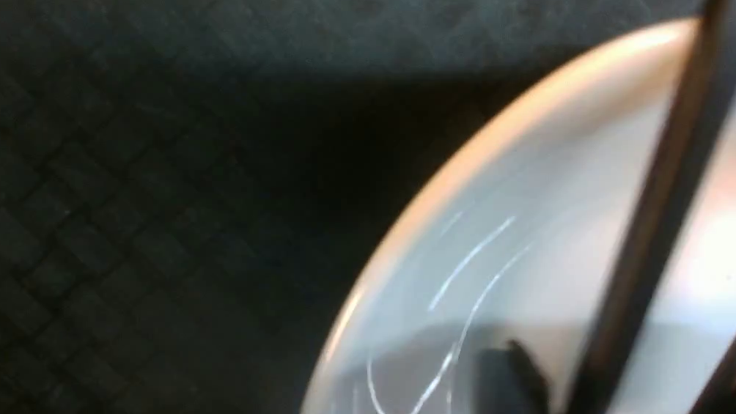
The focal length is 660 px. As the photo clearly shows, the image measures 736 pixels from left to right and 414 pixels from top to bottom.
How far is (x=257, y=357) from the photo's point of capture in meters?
0.15

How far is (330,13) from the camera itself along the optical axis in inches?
5.13

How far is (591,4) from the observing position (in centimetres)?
12.8

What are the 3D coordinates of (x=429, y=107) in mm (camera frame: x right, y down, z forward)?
(12, -20, 134)

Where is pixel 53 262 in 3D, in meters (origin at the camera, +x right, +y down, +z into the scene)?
(-0.068, 0.012, 0.146)

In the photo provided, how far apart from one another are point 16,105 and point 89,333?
0.05m

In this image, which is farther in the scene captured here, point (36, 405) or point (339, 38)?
point (36, 405)

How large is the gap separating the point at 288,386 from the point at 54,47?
0.09m

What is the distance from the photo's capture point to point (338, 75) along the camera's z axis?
0.13 metres

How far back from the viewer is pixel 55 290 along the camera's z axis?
148 mm

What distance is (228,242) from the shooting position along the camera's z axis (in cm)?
14.4

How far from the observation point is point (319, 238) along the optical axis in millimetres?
143

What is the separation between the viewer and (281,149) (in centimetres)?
13.8

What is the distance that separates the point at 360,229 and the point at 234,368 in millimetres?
45

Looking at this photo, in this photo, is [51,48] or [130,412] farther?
[130,412]

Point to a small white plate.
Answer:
[533,193]

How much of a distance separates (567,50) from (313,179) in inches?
2.24
